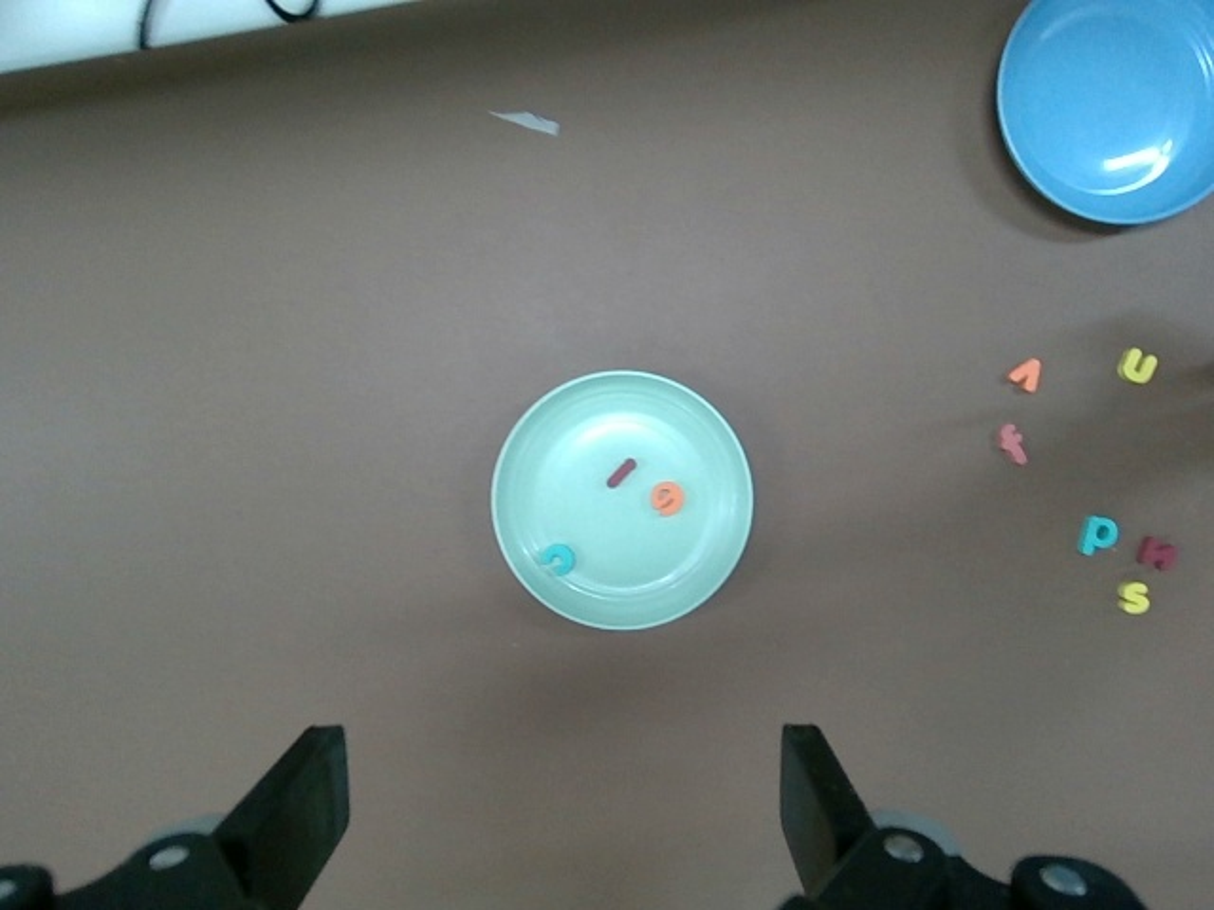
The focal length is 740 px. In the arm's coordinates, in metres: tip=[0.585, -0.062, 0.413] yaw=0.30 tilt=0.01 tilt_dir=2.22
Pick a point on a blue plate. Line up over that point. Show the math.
Blue plate: at (621, 478)
Spot straight below the gripper: (602, 501)
Offset right in the image ≈ 0.015 m
Offset up in the image ≈ 0.017 m
Image right, in the arm's axes = (cos(yaw), sin(yaw)) = (cos(0.30), sin(0.30)) = (0.955, 0.296)
Image up, in the arm's axes = (-sin(yaw), cos(yaw)) = (-0.296, 0.955)
Move = offset right × image right + offset up × image up = 0.015 × (0.955, 0.296) + 0.017 × (-0.296, 0.955) = (0.009, 0.021) m
Goal = tip + move = (0.585, -0.062) + (0.009, 0.021) = (0.594, -0.041) m
Length of the move = √(0.009² + 0.021²) = 0.023 m
Already lined up (within 0.02 m)? 0.023 ≥ 0.02, so no
